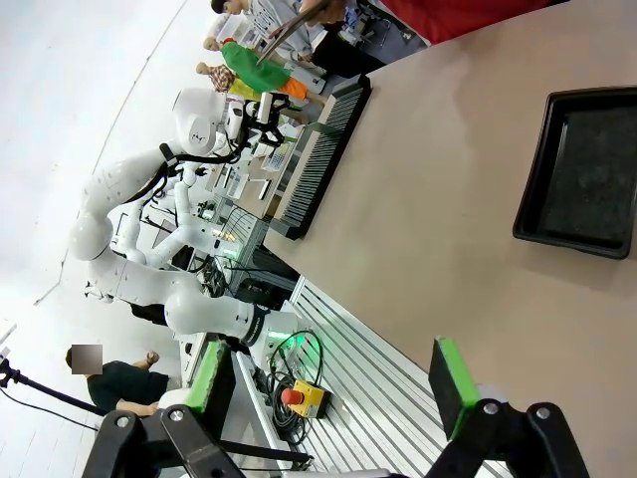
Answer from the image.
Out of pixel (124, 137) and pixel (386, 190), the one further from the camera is pixel (124, 137).
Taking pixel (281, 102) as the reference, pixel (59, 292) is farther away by 343.8 cm.
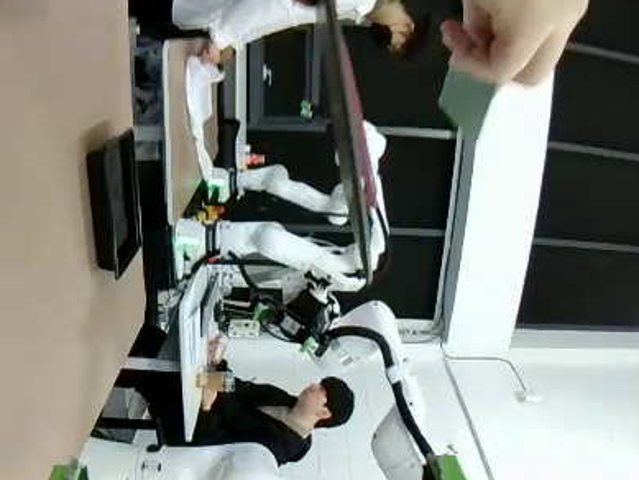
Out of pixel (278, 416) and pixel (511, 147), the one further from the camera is pixel (511, 147).
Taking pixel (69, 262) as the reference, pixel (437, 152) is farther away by 416.4 cm.
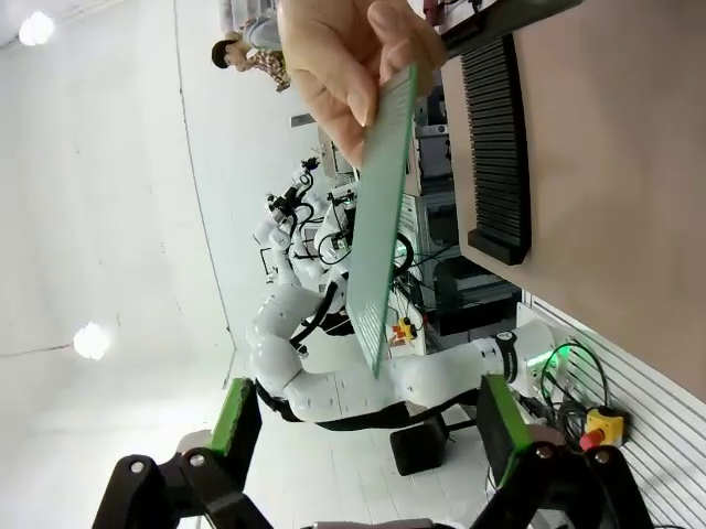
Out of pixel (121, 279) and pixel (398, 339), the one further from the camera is pixel (121, 279).
